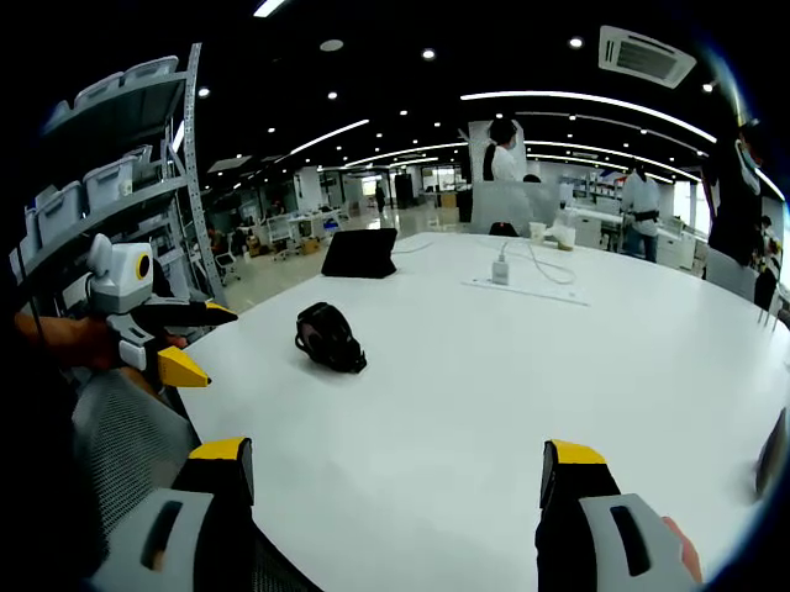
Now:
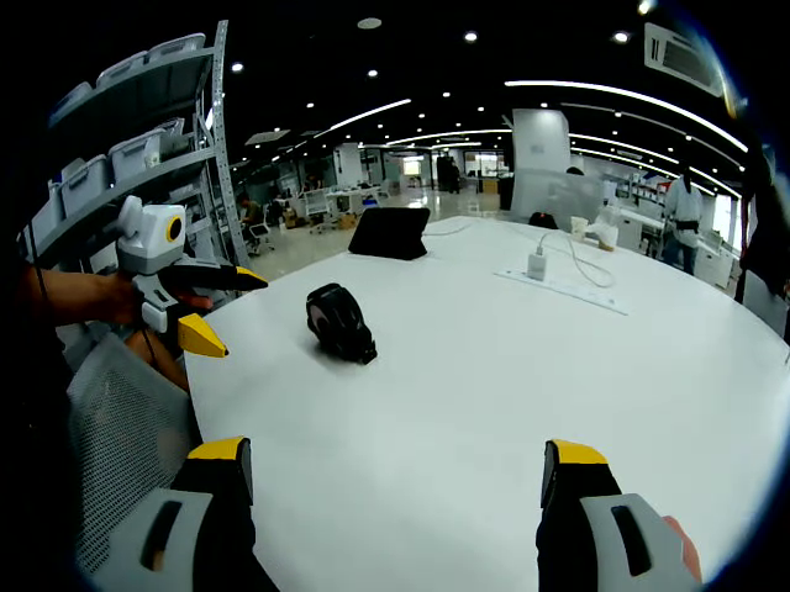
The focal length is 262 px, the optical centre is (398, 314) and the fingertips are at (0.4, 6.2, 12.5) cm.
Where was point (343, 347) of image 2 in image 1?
[336, 359]
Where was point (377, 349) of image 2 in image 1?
[367, 358]
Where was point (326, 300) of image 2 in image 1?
[317, 317]
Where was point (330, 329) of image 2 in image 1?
[322, 344]
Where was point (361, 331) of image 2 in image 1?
[350, 343]
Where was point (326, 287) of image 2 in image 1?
[315, 306]
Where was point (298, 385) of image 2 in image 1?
[293, 401]
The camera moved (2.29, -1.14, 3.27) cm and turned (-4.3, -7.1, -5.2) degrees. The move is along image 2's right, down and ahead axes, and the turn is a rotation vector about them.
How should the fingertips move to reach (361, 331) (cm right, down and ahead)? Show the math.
Match in image 1: (350, 343)
Lens distortion: small
Without the rotation = (350, 343) rotated by (4.3, 7.1, 5.2) degrees = (382, 320)
Shift in x = 382 - 361 = 21 px
Pixels from centre = 382 - 398 = -16 px
Depth = (focal length · move right - pixels from centre · move ahead) / shift = (262 · 2.29 - (-16) · 3.27) / 21 = (599.98 - (-52.32)) / 21 = 652.3 / 21 = 31.1 cm
Right of the camera ≈ -4.5 cm
Down from the camera ≈ 1.9 cm
From the fingertips = (right, down, depth) - fingertips = (-4.5, 1.9, 31.1) - (0.4, 6.2, 12.5) = (-4.9, -4.3, 18.6) cm
Between the fingers? no
